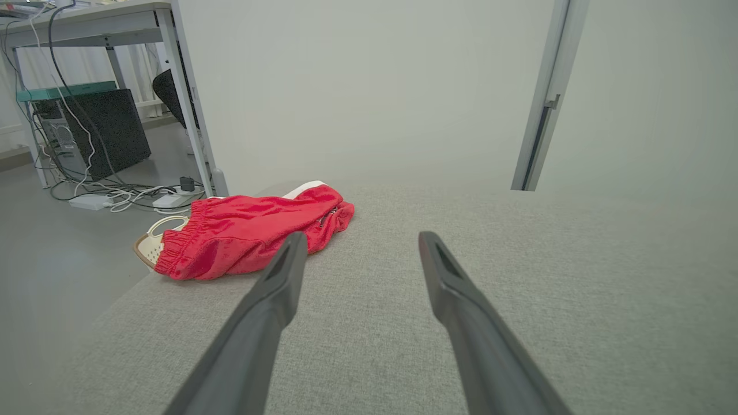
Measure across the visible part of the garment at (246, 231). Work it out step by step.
Real size: about 21.9 cm
Edges: (162, 247), (354, 213)
Size in pixels = sqrt((354 - 162)^2 + (247 - 213)^2) = 195 px
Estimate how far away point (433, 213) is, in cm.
39.6
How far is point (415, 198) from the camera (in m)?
0.44
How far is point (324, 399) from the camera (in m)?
0.19
